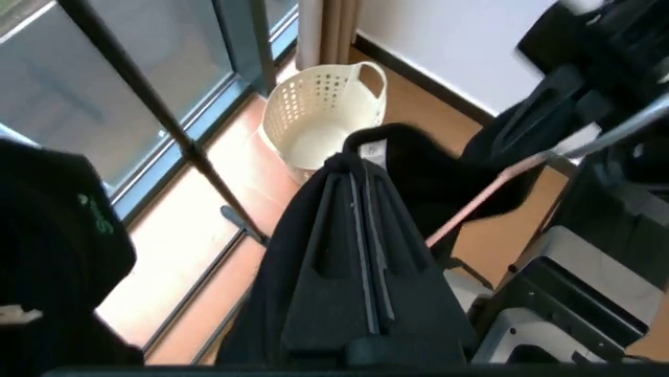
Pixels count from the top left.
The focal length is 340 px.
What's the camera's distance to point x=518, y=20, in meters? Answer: 1.116 m.
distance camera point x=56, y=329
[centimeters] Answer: 43.9 cm.
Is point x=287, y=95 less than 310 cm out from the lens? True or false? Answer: True.
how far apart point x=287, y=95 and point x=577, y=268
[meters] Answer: 1.066 m.
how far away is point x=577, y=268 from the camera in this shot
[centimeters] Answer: 42.9 cm.
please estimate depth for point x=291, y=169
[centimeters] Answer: 117.5 cm.
